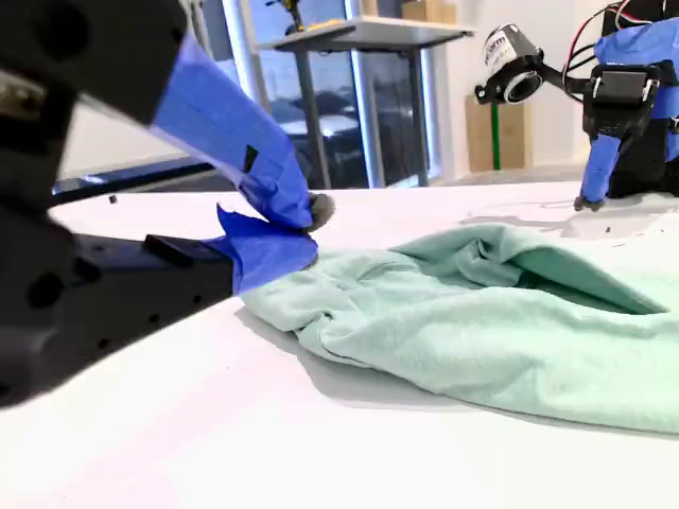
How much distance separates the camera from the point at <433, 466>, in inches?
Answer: 5.7
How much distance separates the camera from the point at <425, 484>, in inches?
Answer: 5.4
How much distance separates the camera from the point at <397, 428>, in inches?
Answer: 6.4
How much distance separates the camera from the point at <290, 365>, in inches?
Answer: 8.4
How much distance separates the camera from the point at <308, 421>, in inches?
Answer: 6.8
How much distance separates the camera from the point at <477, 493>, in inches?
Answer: 5.2
